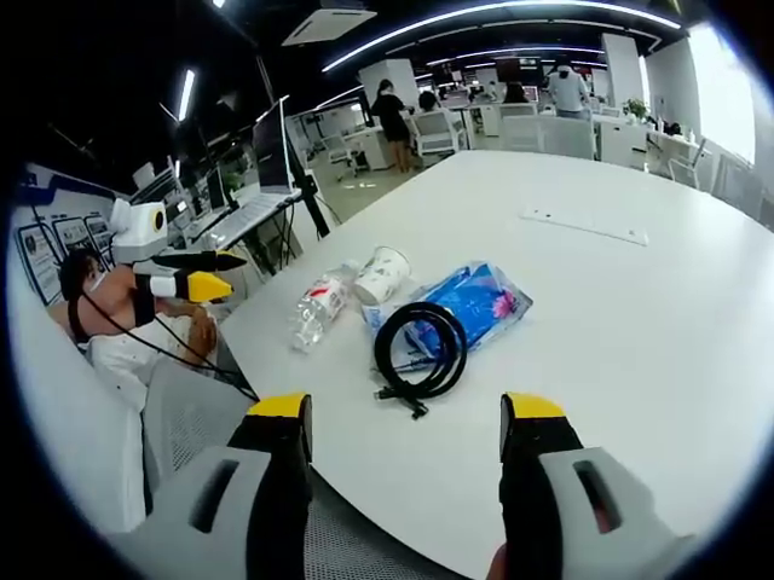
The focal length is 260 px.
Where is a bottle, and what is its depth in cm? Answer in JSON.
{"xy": [323, 301], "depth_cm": 37.2}
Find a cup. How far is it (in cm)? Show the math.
Location: (388, 268)
Edge pixels: (360, 301), (400, 252)
Size in the image = √((400 − 360)² + (301 − 252)²) = 63 px
Real size ≈ 9.6 cm
Distance = focal length × real size / size in the image = 260 × 9.6 / 63 = 39.6 cm
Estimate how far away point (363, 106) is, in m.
4.640
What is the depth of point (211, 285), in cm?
20.2
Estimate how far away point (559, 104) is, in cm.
176.9
